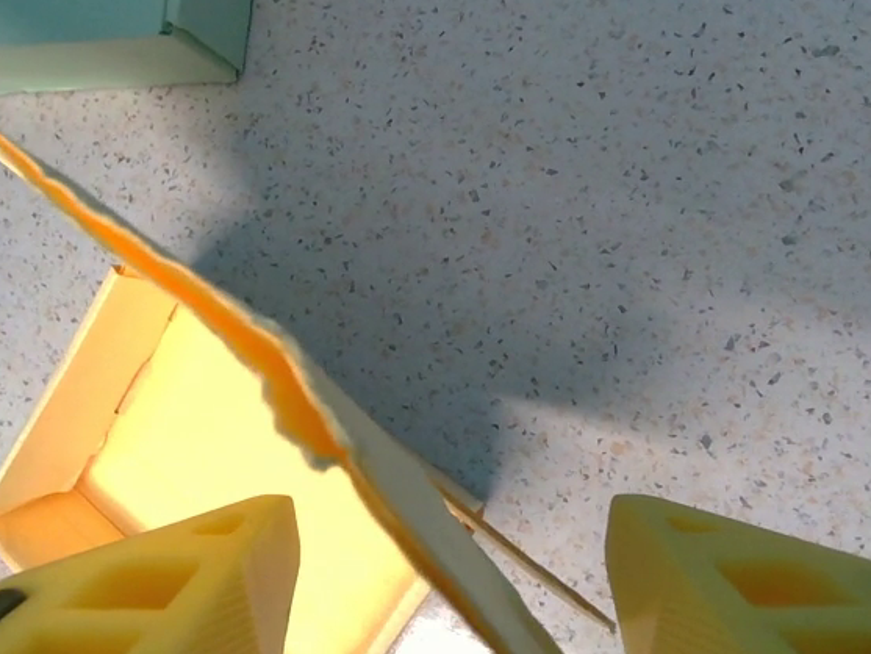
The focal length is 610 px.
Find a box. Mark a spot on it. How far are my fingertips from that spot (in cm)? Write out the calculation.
Where the fingertips would meet: at (450, 524), depth ≈ 9.3 cm
Box: at (149, 432), depth ≈ 24.8 cm
Ahead = object depth - fingertip depth = 24.8 - 9.3 = 15.5 cm
Right of the fingertips ≈ -12.0 cm
Down from the fingertips ≈ 2.0 cm
Distance = √(ahead² + right² + down²) = √(15.5² + (-12.0)² + 2.0²) = 19.7 cm
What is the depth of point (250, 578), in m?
0.07
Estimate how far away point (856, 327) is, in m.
0.18
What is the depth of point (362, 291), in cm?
22.8
